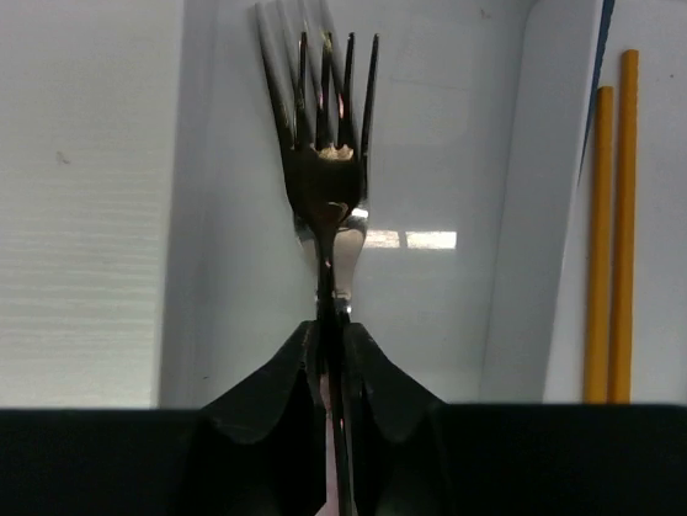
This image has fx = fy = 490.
Query: Check whether the distance from the camera to the silver fork at (331, 180) exceeds 20 cm.
Result: no
Query: Check whether the distance from the camera to pixel (653, 132) exceeds 31 cm.
Result: no
Query: Check whether the distance from the camera to pixel (549, 227) exceeds 30 cm.
Result: no
Query: Check whether the distance from the camera to the white plastic tray at (541, 192) exceeds 10 cm.
Result: yes
Query: Check whether the distance from the camera to pixel (41, 53) exceeds 30 cm.
Result: no
Query: Check whether the distance from the camera to pixel (160, 393) exceeds 8 cm.
Result: yes
Query: How far is the silver fork at (331, 180) away from pixel (160, 393)?
Result: Taking depth into account, the silver fork at (331, 180) and pixel (160, 393) are 8.9 cm apart.
Query: What is the distance between pixel (133, 86) and pixel (442, 163), measured point to point?
Result: The segment joining pixel (133, 86) and pixel (442, 163) has a length of 9.6 cm.
